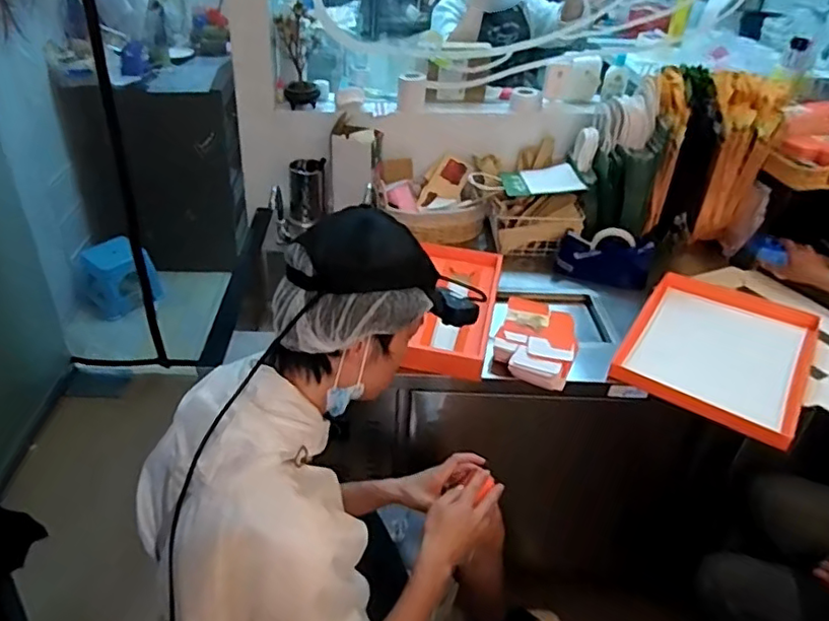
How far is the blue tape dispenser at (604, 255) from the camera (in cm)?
146.7
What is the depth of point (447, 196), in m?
1.60
